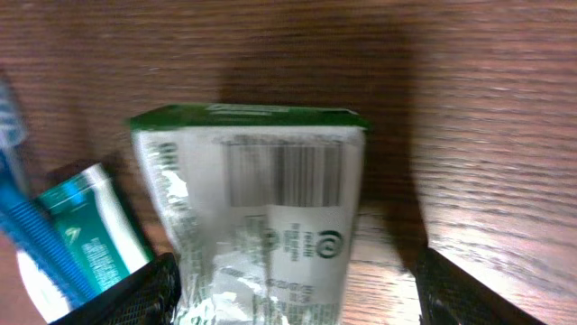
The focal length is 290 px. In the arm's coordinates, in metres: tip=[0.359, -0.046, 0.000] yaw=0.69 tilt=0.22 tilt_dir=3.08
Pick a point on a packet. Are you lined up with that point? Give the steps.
Packet: pixel (251, 167)
Spot straight below the gripper: (285, 269)
Error right in the picture ~ -0.005 m
Error up in the picture ~ 0.039 m
Picture right, in the arm's axes = (cos(yaw), sin(yaw)) = (cos(0.69), sin(0.69)) = (0.771, 0.637)
Picture up, in the arm's axes = (-sin(yaw), cos(yaw)) = (-0.637, 0.771)
Move = error right * picture right + error up * picture up = -0.005 * (0.771, 0.637) + 0.039 * (-0.637, 0.771) = (-0.029, 0.027) m
Target = tip + move = (0.359, -0.046) + (-0.029, 0.027) = (0.330, -0.019) m
Distance to move = sqrt((-0.029)**2 + 0.027**2) = 0.040 m
Lined up (within 0.02 m)? 0.040 >= 0.02, so no
